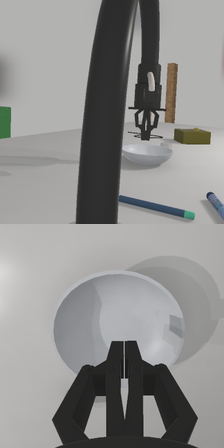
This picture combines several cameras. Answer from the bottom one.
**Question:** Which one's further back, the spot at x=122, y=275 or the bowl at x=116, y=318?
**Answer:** the bowl at x=116, y=318

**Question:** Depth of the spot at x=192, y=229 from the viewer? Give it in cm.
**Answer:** 12.8 centimetres

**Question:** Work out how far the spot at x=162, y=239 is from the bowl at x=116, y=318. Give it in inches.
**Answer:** 3.6 inches

